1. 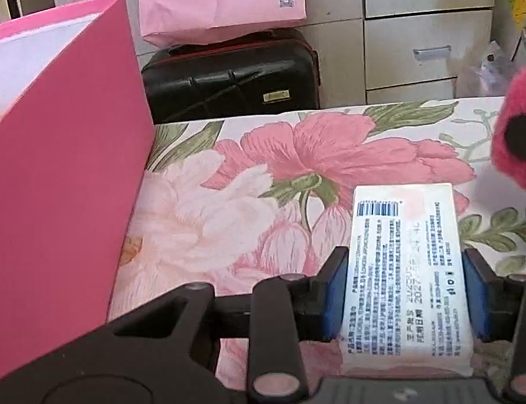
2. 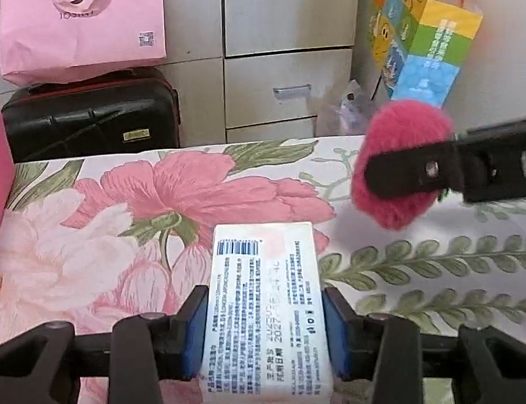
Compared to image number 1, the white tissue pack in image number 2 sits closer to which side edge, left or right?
left
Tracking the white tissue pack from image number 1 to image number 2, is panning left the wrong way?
no
